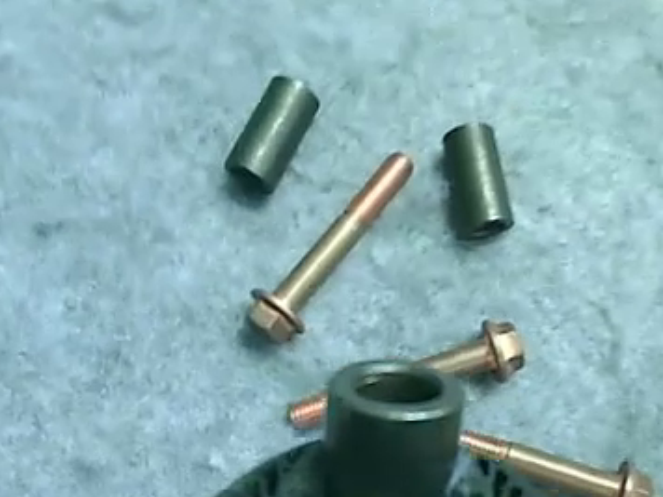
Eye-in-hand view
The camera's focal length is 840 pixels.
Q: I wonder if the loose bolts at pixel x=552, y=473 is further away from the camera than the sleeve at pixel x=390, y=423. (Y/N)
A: Y
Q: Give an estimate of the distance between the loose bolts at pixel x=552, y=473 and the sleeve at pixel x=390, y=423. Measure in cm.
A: 16.2 cm
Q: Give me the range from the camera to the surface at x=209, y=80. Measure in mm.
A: 296 mm
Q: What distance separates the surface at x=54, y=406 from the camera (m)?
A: 0.266 m
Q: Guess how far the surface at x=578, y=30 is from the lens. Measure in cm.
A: 29.9 cm
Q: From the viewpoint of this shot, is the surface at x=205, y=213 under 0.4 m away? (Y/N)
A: Y
